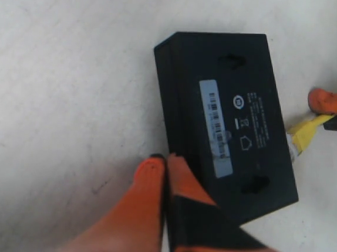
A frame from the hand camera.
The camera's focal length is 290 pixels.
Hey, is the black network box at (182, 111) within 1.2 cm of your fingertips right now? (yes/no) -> no
